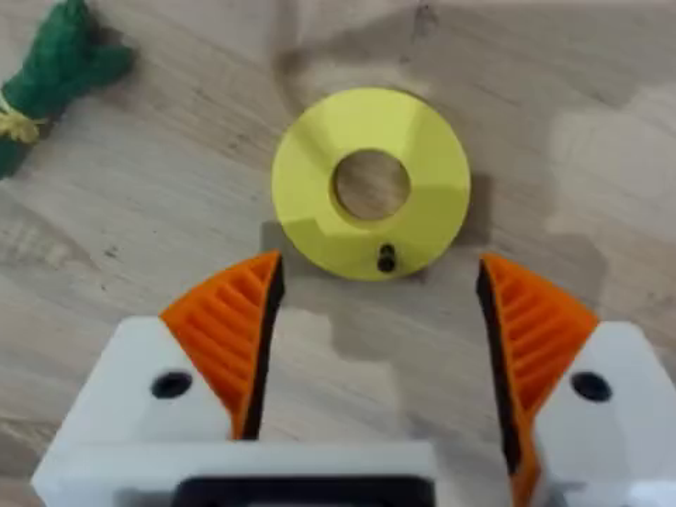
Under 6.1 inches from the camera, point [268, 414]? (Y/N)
N.
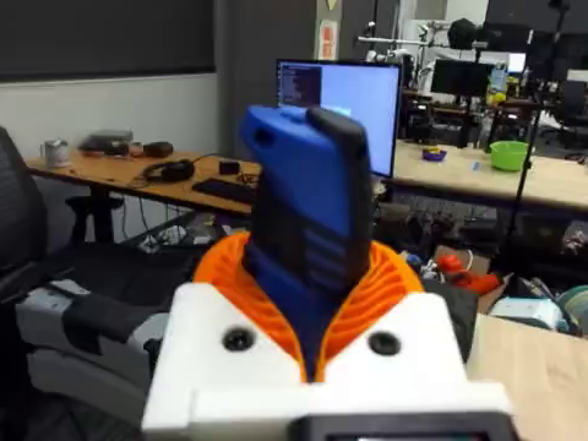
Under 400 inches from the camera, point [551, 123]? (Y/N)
Y.
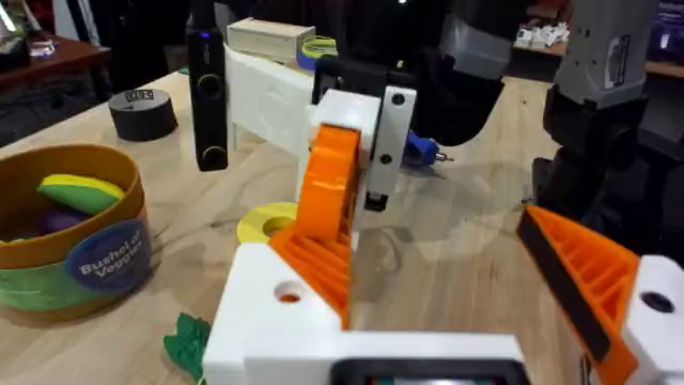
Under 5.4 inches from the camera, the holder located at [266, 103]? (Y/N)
N.
